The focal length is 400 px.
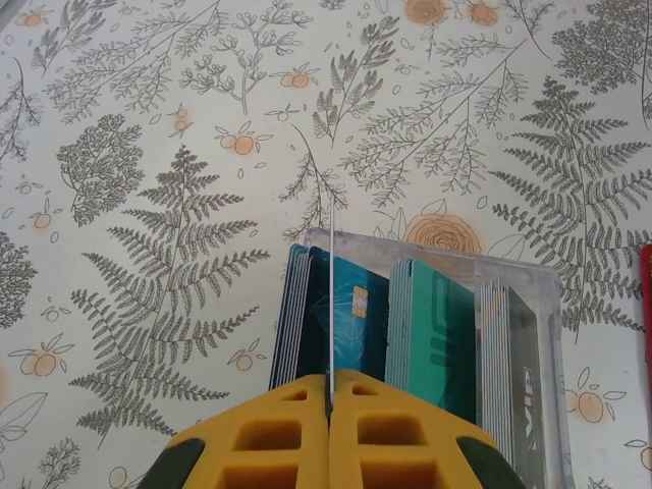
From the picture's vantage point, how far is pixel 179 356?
0.20m

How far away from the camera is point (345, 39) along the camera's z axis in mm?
268

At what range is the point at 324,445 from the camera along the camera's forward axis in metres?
0.06

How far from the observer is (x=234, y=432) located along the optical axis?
66 millimetres

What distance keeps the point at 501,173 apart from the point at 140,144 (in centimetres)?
21.5

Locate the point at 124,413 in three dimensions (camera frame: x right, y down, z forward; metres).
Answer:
(-0.093, 0.080, 0.189)

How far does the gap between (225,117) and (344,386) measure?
208 millimetres

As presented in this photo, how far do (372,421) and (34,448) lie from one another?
19.3 centimetres

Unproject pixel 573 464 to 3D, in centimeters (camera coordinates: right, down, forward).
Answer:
(11.1, 9.7, 17.5)

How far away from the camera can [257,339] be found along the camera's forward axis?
199mm

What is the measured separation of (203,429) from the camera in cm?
6.7

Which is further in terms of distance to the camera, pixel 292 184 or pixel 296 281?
pixel 292 184

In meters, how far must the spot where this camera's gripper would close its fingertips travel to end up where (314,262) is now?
0.05

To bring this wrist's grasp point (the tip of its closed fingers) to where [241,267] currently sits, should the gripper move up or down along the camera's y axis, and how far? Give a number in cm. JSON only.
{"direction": "up", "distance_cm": 2.3}

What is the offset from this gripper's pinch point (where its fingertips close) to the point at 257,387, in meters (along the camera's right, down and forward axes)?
(-0.033, 0.033, 0.097)

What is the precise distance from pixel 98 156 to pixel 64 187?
0.03 metres

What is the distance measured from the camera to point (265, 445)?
0.238 feet

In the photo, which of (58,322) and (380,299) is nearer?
(380,299)

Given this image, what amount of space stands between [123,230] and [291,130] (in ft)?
0.37

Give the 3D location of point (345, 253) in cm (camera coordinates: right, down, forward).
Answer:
(0.9, 0.3, 15.6)

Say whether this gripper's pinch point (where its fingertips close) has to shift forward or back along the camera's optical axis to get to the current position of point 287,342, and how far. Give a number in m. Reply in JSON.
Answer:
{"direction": "forward", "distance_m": 0.035}

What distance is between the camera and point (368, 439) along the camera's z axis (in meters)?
0.07

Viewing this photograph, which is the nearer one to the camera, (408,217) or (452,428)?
(452,428)

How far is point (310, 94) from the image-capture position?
0.827ft

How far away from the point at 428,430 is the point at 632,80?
28.5 cm

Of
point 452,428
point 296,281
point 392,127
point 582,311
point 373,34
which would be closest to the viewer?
point 452,428

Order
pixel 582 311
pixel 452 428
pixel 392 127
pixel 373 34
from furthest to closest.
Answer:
pixel 373 34, pixel 392 127, pixel 582 311, pixel 452 428
